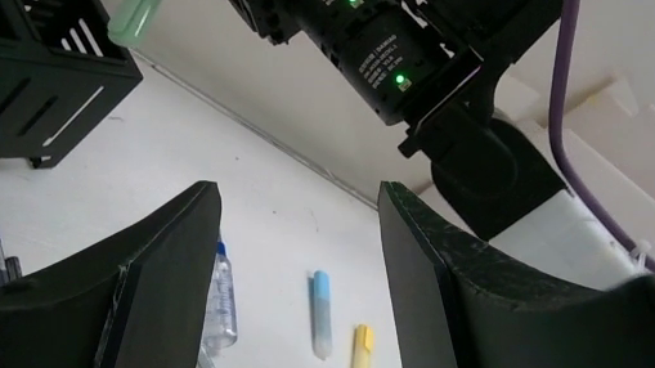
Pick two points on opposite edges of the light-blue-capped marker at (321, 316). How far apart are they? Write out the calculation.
Actual size ≈ 11.3 cm
Opposite edges: (320, 270), (323, 359)
Size in the image = √((323 - 320)² + (359 - 270)²) = 89 px
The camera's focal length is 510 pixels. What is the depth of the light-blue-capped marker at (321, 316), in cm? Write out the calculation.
Distance from the camera = focal length · actual size / size in the image = 510 · 11.3 / 89 = 64.8 cm
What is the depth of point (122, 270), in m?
0.082
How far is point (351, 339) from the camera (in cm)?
66.3
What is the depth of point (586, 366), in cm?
4.2
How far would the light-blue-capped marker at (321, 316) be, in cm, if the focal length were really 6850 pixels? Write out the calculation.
Distance from the camera = focal length · actual size / size in the image = 6850 · 11.3 / 89 = 869.7 cm
